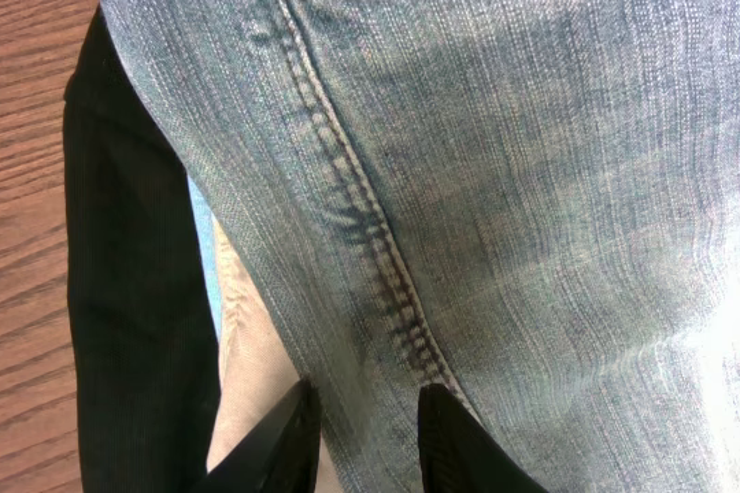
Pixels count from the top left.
The denim at [500, 175] doesn't move. Which way, right or left, does the black garment at [141, 322] need to travel in the image to reach it?
=> right
Which vertical direction in the image should the gripper move in to line up with the denim at [500, 175]?
=> up
In the image, to move the denim at [500, 175] to the black garment at [141, 322], is the direction down or up?
=> down
fingertips short of the black garment at [141, 322] after moving the gripper 7 cm forward?
=> no
